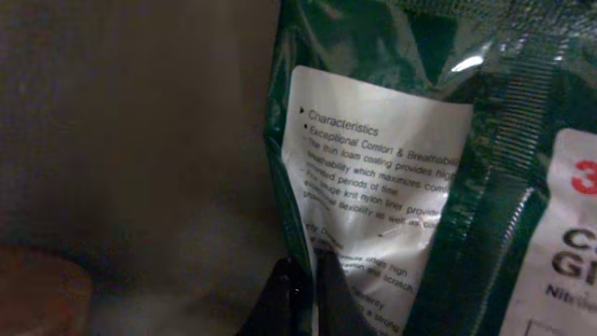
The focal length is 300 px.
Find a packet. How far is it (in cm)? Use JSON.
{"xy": [378, 60], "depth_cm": 9.9}
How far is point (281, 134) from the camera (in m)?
0.100
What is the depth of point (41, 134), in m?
0.094
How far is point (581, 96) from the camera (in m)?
0.094
